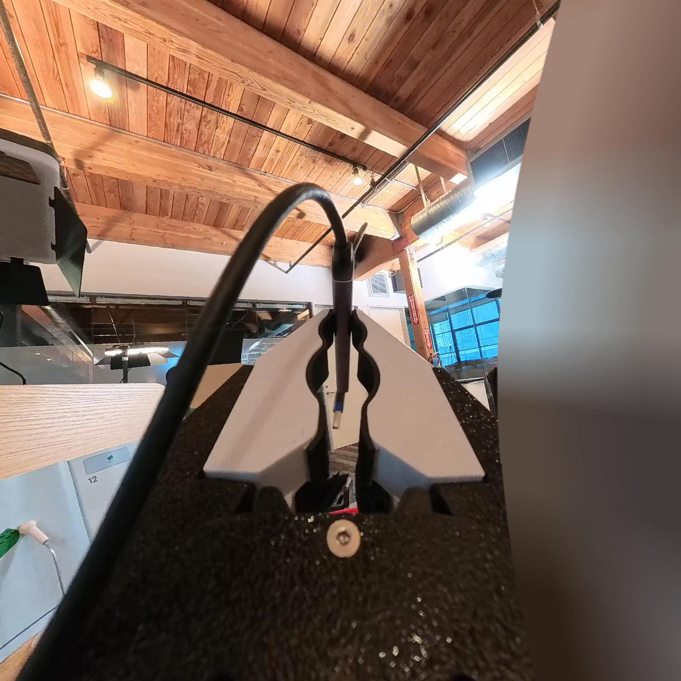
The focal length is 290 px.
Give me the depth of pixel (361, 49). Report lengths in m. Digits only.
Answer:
2.129
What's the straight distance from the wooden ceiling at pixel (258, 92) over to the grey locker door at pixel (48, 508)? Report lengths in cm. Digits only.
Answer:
252.5
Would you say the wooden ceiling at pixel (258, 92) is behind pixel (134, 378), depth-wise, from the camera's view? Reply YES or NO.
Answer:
NO.
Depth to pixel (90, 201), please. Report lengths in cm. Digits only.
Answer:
324.5
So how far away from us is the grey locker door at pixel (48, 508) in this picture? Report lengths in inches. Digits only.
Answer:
10.6
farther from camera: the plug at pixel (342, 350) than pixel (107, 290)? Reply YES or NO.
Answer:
NO.
